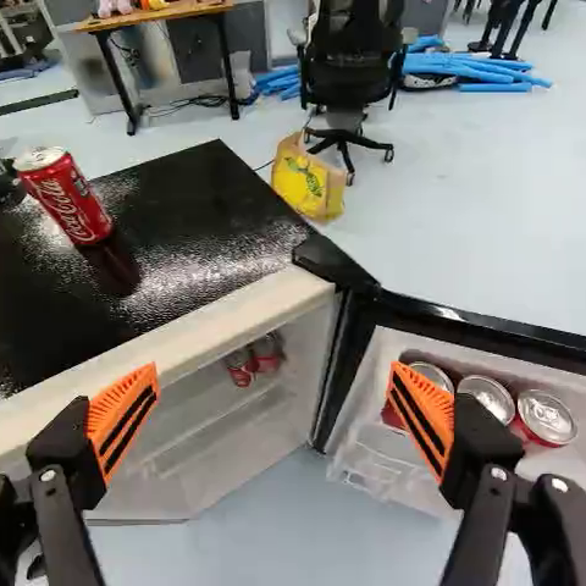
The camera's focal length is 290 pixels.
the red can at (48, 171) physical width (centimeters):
5.1
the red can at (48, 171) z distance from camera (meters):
0.292
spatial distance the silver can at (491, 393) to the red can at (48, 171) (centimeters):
50.8
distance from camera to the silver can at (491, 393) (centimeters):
29.8
